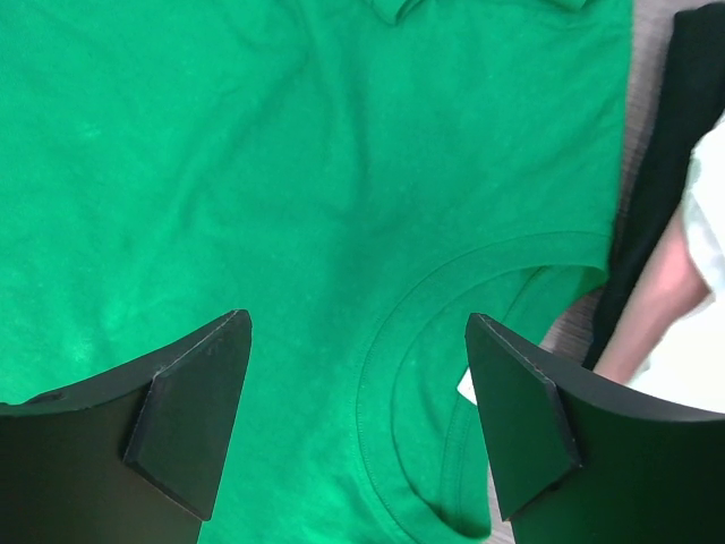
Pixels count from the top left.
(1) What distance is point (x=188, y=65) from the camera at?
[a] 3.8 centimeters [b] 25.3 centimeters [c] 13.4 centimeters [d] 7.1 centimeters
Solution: b
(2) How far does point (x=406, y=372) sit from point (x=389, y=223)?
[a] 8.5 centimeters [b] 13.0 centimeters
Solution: a
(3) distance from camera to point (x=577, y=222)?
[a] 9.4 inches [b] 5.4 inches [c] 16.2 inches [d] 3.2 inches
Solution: a
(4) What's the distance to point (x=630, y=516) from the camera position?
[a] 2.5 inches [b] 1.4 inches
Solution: a
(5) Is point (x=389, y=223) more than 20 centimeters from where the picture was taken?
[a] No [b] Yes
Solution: b
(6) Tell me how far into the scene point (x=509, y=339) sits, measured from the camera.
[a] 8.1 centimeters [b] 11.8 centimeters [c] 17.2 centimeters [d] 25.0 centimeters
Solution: b
